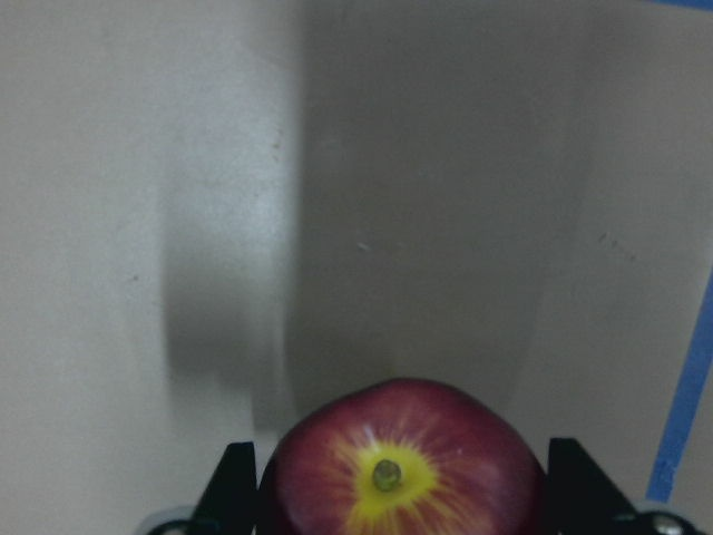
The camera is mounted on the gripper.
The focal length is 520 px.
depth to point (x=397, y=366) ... 166 mm.
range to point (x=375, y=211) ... 152 mm.
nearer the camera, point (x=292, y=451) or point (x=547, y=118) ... Point (x=292, y=451).
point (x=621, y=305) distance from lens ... 167 mm.
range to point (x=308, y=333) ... 160 mm.
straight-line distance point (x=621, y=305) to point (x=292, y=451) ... 114 mm.
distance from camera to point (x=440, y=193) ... 152 mm.
